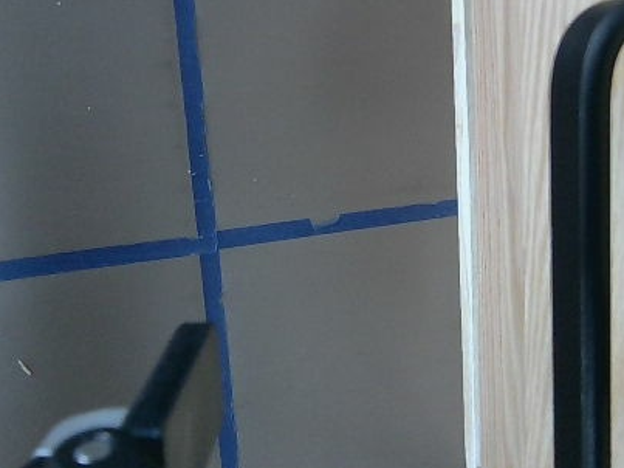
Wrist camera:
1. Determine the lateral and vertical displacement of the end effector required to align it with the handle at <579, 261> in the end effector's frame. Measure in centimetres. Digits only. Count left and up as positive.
-2.8, +2.3
